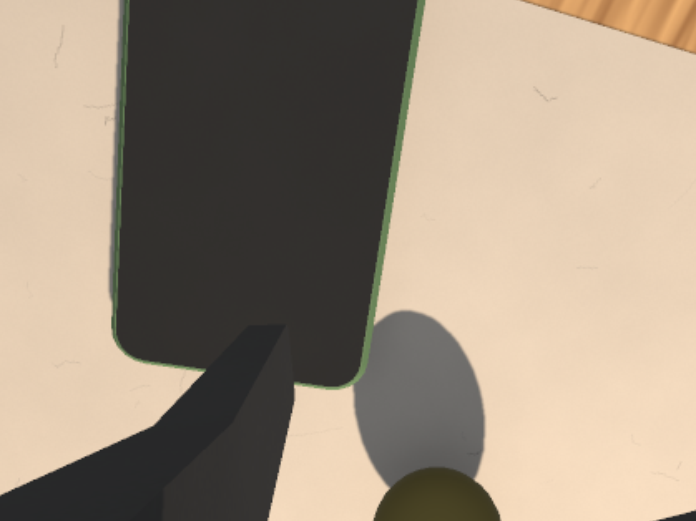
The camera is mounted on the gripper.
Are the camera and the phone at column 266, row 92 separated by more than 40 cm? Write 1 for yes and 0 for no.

0

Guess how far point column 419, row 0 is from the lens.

Approx. 17.6 cm

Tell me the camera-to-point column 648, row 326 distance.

Approx. 20.8 cm

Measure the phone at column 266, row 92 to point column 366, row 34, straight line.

Approx. 3.0 cm

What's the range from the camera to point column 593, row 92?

Approx. 18.7 cm

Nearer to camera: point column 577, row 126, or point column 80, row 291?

Point column 577, row 126

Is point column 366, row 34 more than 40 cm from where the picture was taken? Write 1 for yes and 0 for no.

0

